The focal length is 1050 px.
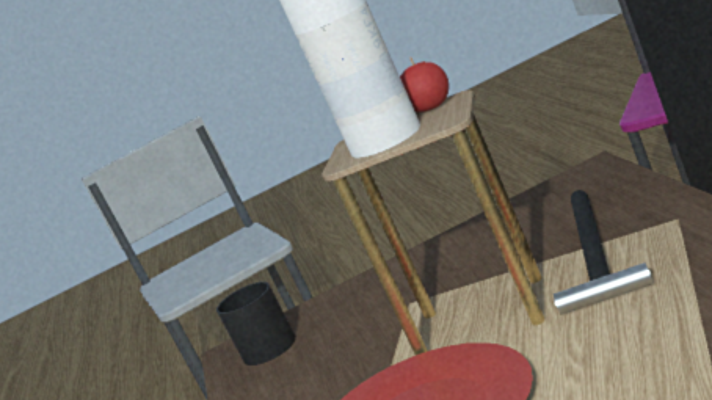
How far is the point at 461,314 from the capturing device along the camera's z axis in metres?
1.357

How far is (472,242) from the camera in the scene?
156.9cm

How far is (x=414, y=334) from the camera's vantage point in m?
1.270

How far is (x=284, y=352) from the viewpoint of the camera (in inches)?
58.71

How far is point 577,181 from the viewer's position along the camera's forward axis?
1.614 metres

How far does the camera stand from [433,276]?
1512 mm

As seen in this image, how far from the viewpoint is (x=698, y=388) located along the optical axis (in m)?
0.993

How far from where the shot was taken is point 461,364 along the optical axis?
3.974 feet

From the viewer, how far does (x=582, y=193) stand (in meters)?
1.493
